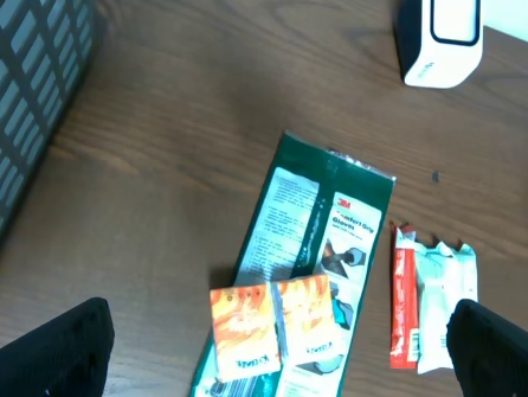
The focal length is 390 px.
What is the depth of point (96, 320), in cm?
8.8
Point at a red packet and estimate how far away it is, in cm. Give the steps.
Position in the image: (405, 338)
Opposite edges: (404, 226), (404, 367)
Apparent span = 367 - 226 = 141 px
Real span: about 14.7 cm
Depth = focal length * real span / apparent span = 390 * 14.7 / 141 = 40.7 cm
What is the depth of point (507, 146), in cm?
52.0
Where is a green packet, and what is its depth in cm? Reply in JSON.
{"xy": [315, 226], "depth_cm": 40.6}
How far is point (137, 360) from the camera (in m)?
0.338
